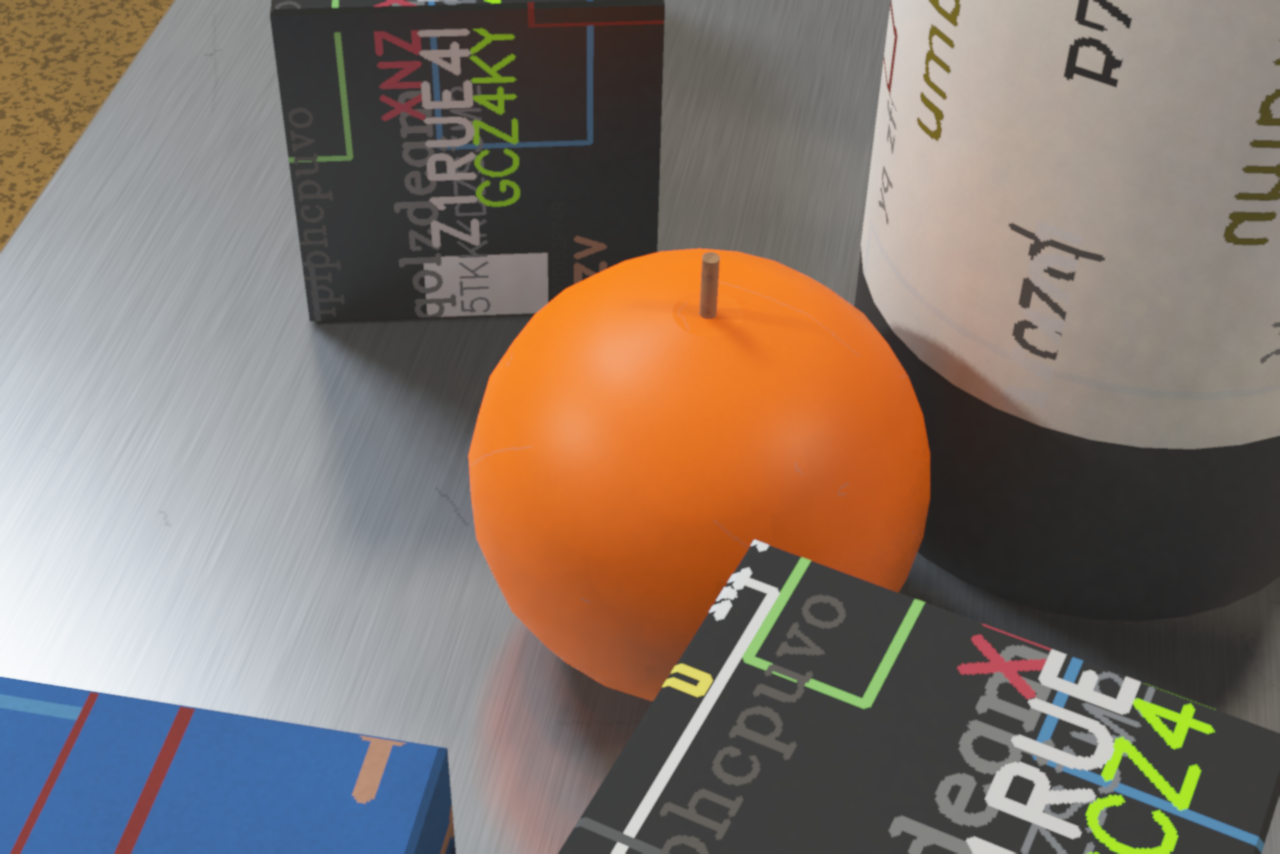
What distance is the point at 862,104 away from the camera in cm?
43.0

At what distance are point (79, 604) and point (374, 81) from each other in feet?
0.34

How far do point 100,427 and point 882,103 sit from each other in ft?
0.50

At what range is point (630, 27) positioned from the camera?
33.2cm

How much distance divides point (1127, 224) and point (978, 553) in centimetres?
7.3

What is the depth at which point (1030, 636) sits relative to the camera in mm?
318

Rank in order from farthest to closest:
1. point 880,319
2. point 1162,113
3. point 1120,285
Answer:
point 880,319
point 1120,285
point 1162,113

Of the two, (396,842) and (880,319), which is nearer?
(396,842)

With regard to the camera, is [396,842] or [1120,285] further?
[1120,285]

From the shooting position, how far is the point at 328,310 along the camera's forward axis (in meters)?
0.37

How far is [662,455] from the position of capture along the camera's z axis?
0.865 feet

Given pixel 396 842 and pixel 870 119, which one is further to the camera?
pixel 870 119

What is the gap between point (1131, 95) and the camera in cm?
25.4

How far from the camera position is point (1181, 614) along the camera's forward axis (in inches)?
12.64

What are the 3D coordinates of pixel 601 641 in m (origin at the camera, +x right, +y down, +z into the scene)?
(-0.005, 0.031, 0.276)

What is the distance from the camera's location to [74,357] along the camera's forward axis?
1.193 ft

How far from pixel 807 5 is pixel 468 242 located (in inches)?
5.46

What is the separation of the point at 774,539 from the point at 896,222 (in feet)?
0.21

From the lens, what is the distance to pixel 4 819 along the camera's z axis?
0.658ft

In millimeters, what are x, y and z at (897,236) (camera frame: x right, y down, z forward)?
(40, -30, 302)

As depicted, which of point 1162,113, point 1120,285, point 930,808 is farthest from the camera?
point 1120,285

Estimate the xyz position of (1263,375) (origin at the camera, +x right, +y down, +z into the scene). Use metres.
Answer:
(0.092, -0.008, 0.284)
